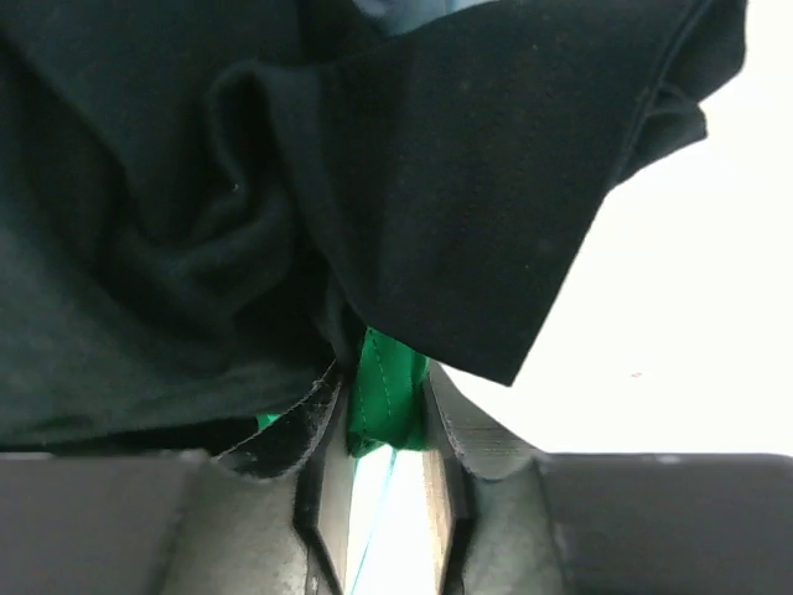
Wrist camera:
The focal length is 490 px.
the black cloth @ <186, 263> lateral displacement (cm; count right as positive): -5.0
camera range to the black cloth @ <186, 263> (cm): 12.1
